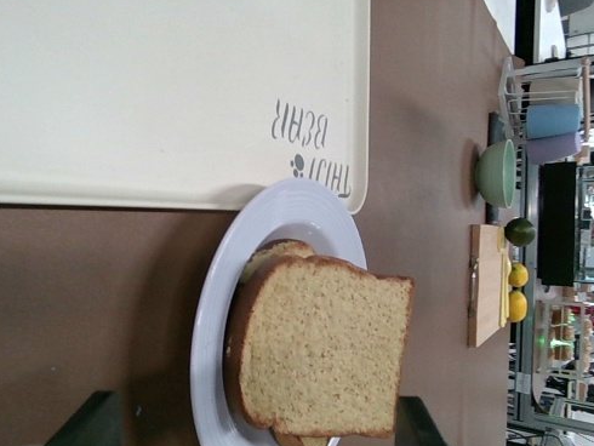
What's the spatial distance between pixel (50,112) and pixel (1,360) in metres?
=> 0.109 m
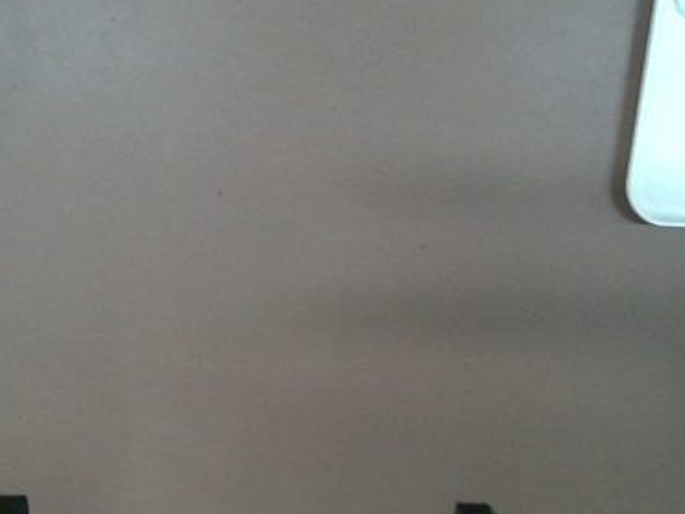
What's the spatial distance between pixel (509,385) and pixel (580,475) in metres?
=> 0.110 m
